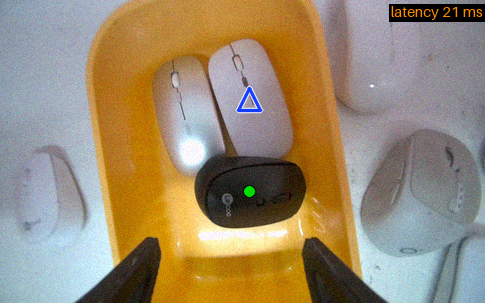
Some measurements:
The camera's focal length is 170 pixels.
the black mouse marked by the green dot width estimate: 6 cm
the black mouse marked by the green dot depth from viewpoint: 14 cm
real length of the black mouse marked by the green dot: 10 cm
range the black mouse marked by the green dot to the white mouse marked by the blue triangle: 8 cm
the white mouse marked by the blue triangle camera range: 16 cm
